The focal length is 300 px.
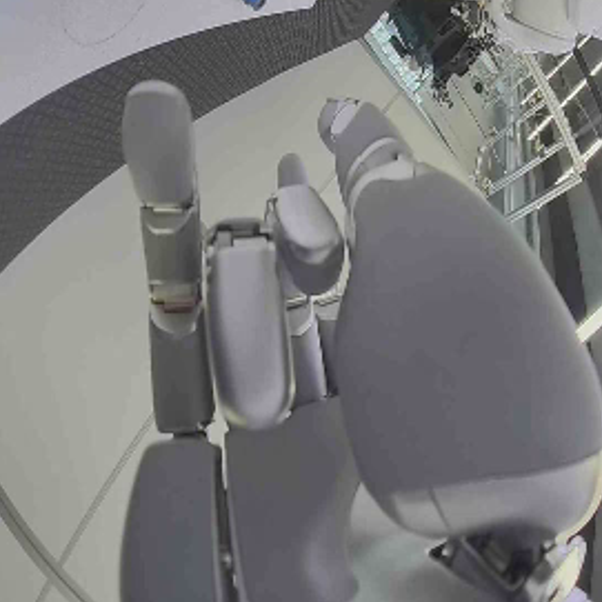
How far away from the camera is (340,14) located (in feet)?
1.48

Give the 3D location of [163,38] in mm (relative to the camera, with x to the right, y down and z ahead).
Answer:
(-136, -175, 216)

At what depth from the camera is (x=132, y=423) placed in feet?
3.71

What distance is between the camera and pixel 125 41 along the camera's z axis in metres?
0.18

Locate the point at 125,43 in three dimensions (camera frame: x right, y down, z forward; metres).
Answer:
(-0.152, -0.150, 0.187)

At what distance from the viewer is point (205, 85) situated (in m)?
0.35

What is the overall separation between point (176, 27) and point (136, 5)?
61 millimetres

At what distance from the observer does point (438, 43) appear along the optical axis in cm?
143.8

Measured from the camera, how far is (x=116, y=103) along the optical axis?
0.787 ft

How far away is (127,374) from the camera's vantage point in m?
1.11

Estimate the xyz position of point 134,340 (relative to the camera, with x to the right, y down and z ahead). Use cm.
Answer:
(-64.1, 14.4, 110.7)

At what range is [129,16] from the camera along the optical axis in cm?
16.7

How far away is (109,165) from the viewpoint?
309 millimetres
